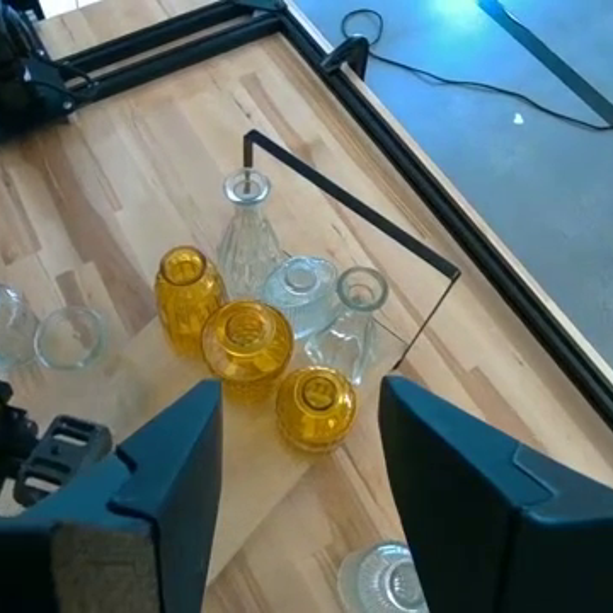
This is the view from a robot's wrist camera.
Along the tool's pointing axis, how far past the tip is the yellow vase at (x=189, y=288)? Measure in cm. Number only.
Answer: 30.9
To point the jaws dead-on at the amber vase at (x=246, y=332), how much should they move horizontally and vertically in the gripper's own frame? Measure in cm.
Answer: left: 1.5; down: 11.0
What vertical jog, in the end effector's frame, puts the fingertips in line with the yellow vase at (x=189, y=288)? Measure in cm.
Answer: down: 8.2
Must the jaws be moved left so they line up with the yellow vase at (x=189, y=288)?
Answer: Yes
